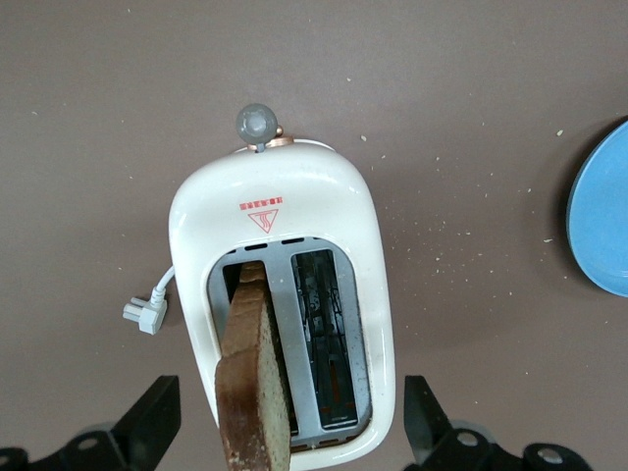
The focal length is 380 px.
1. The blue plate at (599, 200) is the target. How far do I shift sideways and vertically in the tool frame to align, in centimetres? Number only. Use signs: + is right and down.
(30.0, -8.3)
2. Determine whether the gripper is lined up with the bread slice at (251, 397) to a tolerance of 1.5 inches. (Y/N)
Y
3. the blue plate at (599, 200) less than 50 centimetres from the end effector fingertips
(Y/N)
Y
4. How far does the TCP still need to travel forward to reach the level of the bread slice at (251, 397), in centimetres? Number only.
0.8
